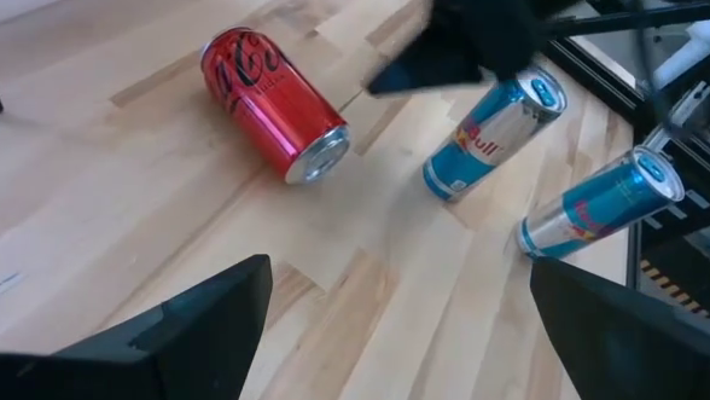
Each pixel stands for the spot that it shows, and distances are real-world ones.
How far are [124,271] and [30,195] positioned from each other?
0.075m

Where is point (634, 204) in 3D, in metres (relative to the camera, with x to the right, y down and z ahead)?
(0.217, 0.004, 0.295)

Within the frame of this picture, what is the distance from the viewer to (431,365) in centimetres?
29.2

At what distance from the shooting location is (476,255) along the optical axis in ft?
1.191

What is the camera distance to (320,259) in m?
0.300

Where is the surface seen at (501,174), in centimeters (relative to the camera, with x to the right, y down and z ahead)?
(16.6, -2.9, 43.8)

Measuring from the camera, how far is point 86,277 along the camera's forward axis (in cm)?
23.5

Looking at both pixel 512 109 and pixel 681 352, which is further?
pixel 512 109

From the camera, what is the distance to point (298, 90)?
29.0 centimetres

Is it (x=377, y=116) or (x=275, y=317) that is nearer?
(x=275, y=317)

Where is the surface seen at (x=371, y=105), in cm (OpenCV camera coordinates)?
(1.7, -9.8, 40.9)

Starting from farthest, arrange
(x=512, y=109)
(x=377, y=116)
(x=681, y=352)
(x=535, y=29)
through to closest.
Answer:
(x=377, y=116), (x=512, y=109), (x=535, y=29), (x=681, y=352)

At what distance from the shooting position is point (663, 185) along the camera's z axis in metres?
0.288

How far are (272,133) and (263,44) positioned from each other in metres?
0.072

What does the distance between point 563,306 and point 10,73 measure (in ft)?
1.192

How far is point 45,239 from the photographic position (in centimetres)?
23.7

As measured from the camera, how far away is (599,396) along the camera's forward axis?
3.10 inches

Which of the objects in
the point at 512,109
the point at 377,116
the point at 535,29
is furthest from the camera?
the point at 377,116

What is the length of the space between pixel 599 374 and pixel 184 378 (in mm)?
81

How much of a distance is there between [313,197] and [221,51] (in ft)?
0.427

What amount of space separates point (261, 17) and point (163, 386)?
41.6 cm

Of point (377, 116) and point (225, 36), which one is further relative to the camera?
point (377, 116)

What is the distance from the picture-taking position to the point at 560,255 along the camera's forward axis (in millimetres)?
367
